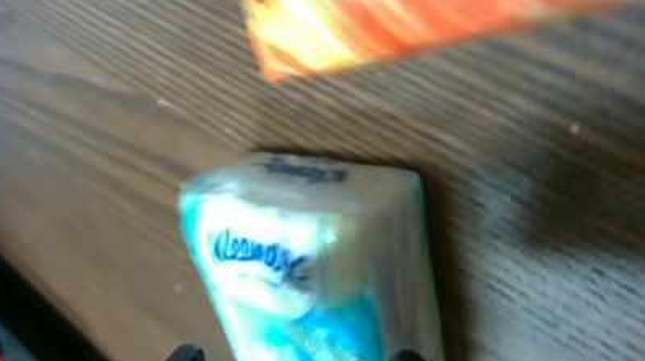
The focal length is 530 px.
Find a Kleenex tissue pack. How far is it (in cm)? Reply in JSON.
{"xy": [303, 225], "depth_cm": 9.9}
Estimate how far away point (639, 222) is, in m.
0.09
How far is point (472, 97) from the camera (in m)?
0.10
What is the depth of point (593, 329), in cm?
10.0
